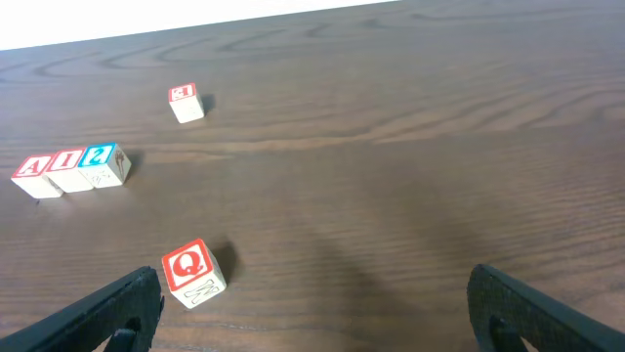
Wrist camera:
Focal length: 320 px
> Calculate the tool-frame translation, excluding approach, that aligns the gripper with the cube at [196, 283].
0.074 m to the left, 0.079 m down
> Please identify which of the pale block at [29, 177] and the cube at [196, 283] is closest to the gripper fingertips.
The cube
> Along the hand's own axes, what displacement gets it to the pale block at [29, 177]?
0.260 m to the left, 0.052 m down, 0.189 m forward
